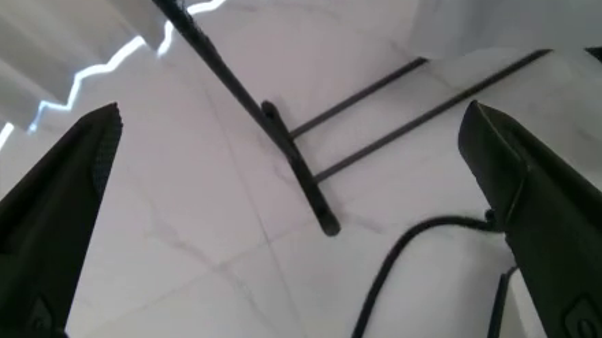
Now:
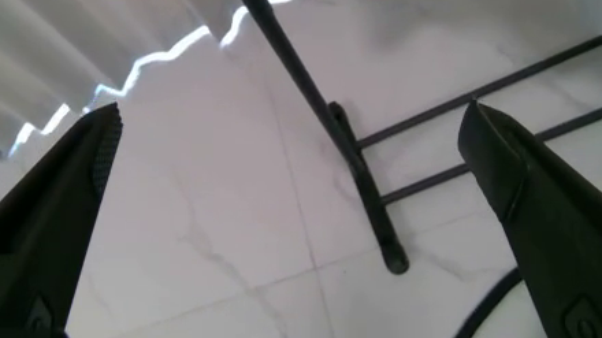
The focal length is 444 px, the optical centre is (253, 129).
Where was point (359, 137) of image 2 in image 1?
[290, 129]
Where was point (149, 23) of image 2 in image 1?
[86, 40]
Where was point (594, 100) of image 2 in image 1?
[463, 83]
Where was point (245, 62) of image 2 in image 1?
[182, 68]
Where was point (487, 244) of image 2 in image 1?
[396, 203]
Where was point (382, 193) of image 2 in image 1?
[314, 174]
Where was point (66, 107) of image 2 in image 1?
[10, 126]
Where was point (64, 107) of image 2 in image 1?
[9, 126]
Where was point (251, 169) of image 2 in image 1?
[201, 165]
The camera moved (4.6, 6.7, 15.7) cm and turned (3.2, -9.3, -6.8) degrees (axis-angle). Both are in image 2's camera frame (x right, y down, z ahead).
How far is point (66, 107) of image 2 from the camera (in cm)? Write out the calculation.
In image 1: (10, 126)
Lens distortion: small
Corrected for the turn = (10, 126) rotated by (-3.2, 9.3, 6.8) degrees = (97, 127)
Parallax in x = 97 - 66 = 31 px
Pixels from centre = 97 - 253 = -156 px
Depth = (focal length * move right - pixels from centre * move ahead) / parallax = (444 * 4.6 - (-156) * 15.7) / 31 = (2042.4 - (-2449.2)) / 31 = 4491.6 / 31 = 144.9 cm
